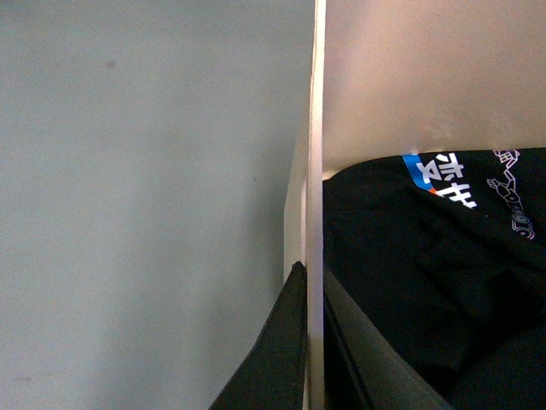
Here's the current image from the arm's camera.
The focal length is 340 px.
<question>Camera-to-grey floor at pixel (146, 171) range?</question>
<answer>440 mm</answer>
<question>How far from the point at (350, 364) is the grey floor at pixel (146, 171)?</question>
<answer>423 mm</answer>
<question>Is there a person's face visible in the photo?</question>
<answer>No, none is visible.</answer>
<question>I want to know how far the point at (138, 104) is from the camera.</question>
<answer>481 mm</answer>
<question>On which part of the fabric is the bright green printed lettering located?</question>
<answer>The printed lettering is white, not green.</answer>
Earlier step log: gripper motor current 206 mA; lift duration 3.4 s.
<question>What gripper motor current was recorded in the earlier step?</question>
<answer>206 mA</answer>
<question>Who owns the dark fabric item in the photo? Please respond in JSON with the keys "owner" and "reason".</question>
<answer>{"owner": null, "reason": "Ownership cannot be determined from the photo."}</answer>
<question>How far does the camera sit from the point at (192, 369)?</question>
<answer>350 mm</answer>
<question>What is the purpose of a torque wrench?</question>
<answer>A torque wrench is used to tighten fasteners to a specified torque.</answer>
